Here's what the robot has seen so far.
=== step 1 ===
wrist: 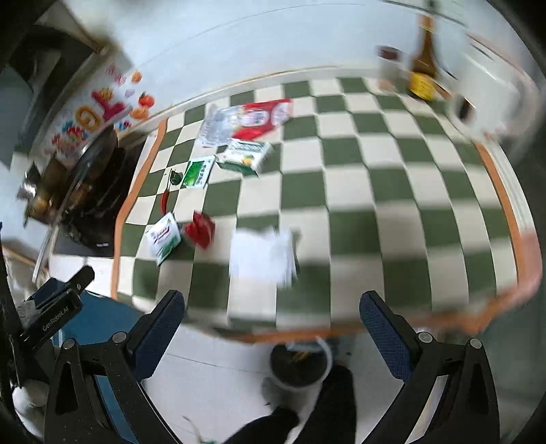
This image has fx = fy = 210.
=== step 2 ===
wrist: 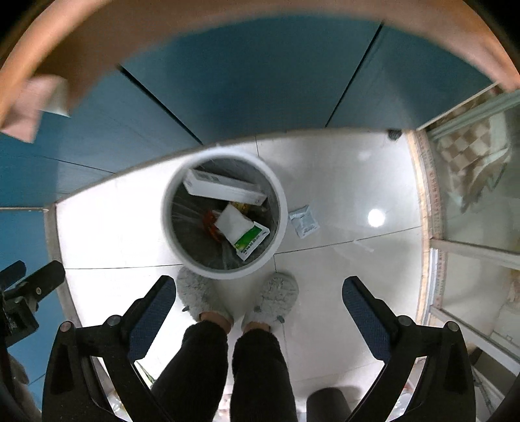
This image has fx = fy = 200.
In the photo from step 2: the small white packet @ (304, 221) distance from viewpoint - 529 millimeters.
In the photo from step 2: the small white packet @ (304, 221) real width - 60 millimeters.
